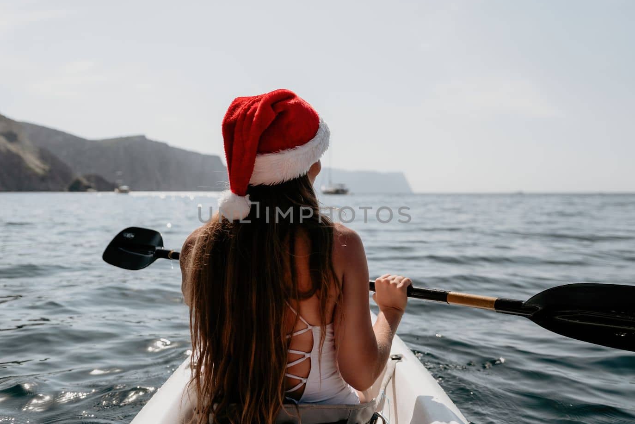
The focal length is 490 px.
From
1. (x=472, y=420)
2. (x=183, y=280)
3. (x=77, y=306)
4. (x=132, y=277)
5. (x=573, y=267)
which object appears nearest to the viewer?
(x=183, y=280)

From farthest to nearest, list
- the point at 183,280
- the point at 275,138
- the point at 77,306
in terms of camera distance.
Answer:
the point at 77,306 > the point at 183,280 > the point at 275,138

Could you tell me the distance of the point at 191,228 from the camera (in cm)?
2153

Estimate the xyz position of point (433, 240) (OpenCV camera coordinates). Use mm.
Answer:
(3942, 988, 16844)

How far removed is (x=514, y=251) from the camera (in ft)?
46.1

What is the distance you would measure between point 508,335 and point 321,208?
16.5 feet

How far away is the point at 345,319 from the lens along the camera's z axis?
1.84m

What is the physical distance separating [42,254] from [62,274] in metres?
3.09

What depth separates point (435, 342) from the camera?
5.67m

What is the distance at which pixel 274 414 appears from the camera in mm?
1825

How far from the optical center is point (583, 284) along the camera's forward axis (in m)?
2.85

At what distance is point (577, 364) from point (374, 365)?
419 cm

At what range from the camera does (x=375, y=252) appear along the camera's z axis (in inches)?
551

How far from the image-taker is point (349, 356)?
1.88 meters

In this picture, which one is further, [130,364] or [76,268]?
[76,268]

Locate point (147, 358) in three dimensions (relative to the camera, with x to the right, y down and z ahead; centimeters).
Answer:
(-171, 148, 487)

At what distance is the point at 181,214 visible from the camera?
3534cm

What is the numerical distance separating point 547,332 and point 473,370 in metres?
1.91

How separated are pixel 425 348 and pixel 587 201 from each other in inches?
2968

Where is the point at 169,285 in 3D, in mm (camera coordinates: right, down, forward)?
(-2593, 1296, 8518)

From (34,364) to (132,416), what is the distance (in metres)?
1.61

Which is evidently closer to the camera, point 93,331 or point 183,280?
point 183,280

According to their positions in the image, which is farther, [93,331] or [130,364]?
[93,331]
